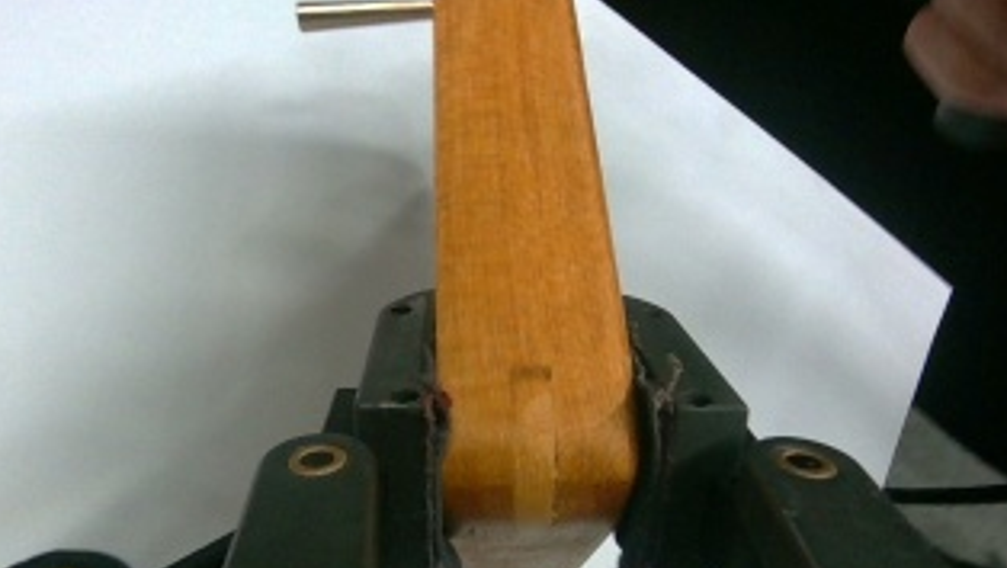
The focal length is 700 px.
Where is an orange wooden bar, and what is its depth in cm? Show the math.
Position in the image: (521, 187)
Opposite edges: (437, 284), (613, 276)
Size in the image = √((613 - 437)² + (284 - 276)²) = 176 px
Physical size ≈ 2.2 cm
Depth = focal length × physical size / size in the image = 700 × 2.2 / 176 = 8.8 cm
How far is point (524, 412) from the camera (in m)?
0.079
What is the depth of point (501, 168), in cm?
9.4
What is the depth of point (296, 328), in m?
0.202
